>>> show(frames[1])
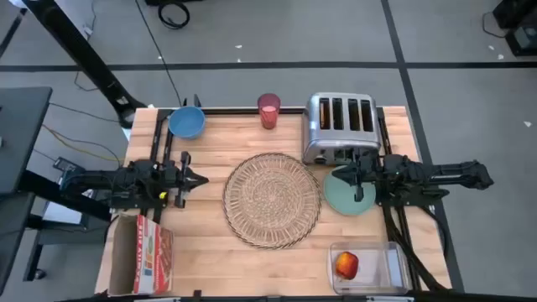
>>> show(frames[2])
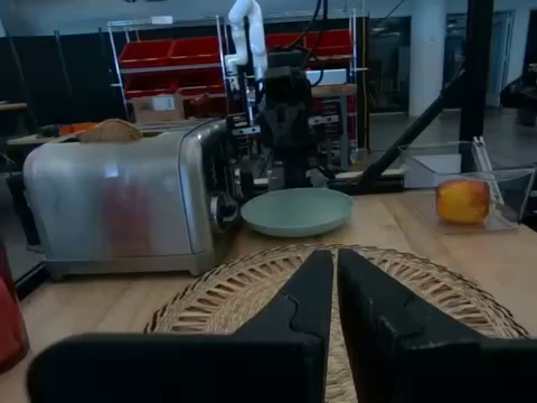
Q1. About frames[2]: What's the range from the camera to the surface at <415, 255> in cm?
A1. about 47.9 cm

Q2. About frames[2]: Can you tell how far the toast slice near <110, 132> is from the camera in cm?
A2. about 50.5 cm

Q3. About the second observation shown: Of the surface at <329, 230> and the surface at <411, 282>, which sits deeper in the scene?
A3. the surface at <329, 230>

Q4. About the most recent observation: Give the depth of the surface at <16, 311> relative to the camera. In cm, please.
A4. about 37.8 cm

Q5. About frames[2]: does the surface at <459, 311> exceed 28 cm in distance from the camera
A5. yep

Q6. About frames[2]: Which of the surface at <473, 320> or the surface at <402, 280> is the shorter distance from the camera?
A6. the surface at <473, 320>

